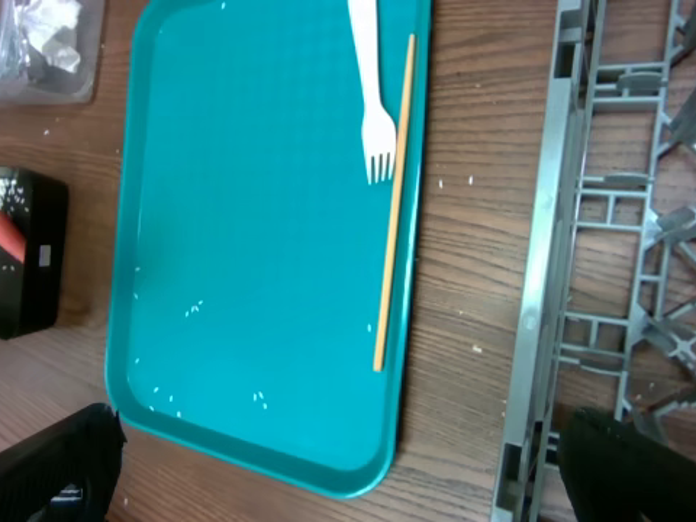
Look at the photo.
Could you estimate how far pixel (105, 196) is from the camera, in mm? Answer in JSON.
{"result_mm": 488}

Does pixel (574, 110) or pixel (508, 184) sit farther from the camera? Answer in JSON.
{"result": "pixel (508, 184)"}

Give me the depth of pixel (416, 371). Measure in mm. Answer in JSON.
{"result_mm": 330}

